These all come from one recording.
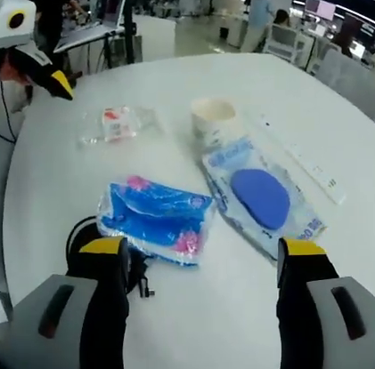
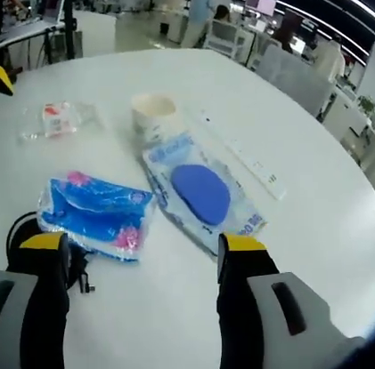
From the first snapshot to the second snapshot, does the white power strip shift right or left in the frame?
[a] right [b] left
b
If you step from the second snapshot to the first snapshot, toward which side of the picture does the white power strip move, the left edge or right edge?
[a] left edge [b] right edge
b
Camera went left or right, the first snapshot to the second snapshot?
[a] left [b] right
b
